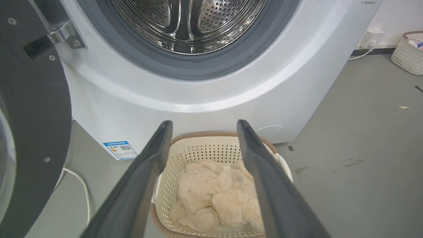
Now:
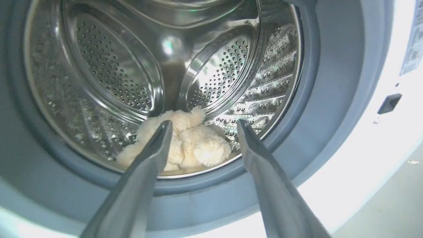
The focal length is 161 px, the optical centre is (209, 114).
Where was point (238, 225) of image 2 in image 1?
[218, 78]
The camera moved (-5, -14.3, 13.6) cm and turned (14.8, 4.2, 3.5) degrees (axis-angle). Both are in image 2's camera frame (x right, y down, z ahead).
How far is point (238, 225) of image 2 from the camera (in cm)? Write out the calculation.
Match in image 1: (218, 78)
Lens distortion: small
Without the rotation = (218, 78) rotated by (-14.8, -4.2, -3.5) degrees = (205, 120)
Parallax in y = 120 - 225 = -105 px
Pixels from centre = 120 - 114 = 6 px
Depth = (focal length * move down - pixels from centre * move ahead) / parallax = (161 * (-14.3) - 6 * 13.6) / (-105) = (-2302.3 - 81.6) / (-105) = -2383.9 / (-105) = 22.7 cm
